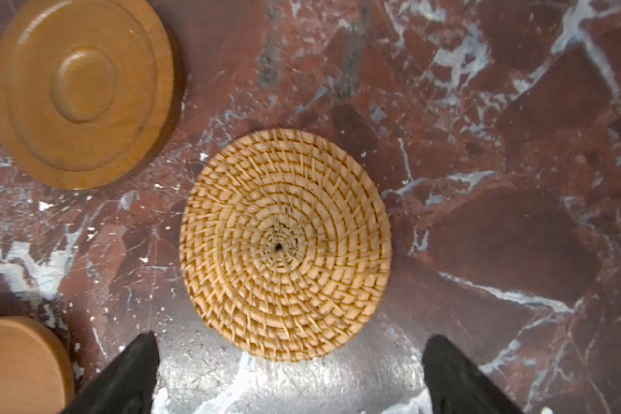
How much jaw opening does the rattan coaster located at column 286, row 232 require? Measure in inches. ~4.2 inches
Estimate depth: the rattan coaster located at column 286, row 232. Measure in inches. ~6.5 inches
